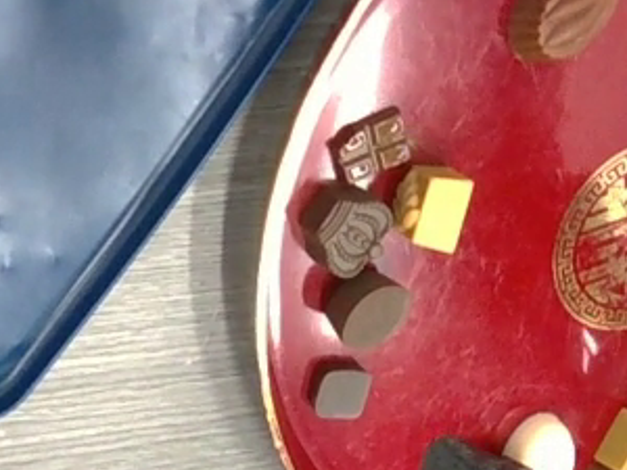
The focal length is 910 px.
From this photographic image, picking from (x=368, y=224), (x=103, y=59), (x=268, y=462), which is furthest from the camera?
(x=268, y=462)

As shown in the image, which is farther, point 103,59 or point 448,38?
point 448,38

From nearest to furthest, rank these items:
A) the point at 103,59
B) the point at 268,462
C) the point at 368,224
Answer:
the point at 103,59
the point at 368,224
the point at 268,462

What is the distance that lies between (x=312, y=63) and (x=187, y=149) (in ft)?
0.148

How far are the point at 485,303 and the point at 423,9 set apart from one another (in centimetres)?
10.4

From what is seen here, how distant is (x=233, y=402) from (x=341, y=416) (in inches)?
1.48

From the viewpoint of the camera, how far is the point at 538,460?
1.132 feet

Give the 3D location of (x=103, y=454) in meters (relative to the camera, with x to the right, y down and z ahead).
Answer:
(-0.070, 0.073, 0.291)

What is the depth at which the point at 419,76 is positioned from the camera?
0.289 m

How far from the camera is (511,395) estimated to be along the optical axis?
0.344 meters

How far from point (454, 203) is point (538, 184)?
0.047 meters

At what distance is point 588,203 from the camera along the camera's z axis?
1.078ft

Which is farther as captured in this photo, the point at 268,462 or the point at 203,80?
the point at 268,462

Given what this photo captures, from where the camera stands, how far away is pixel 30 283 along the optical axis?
262 mm

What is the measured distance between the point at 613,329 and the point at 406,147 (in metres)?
0.121

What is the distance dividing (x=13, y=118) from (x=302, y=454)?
146 mm

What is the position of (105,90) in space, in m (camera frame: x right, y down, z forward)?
(-0.059, -0.040, 0.254)

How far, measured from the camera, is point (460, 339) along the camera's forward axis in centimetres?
32.7

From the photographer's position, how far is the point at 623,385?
36.4 centimetres

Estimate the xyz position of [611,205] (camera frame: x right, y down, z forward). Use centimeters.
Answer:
(10.1, -0.9, 33.3)

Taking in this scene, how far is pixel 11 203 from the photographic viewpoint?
252 millimetres

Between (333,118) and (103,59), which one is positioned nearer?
(103,59)

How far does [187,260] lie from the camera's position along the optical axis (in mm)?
282
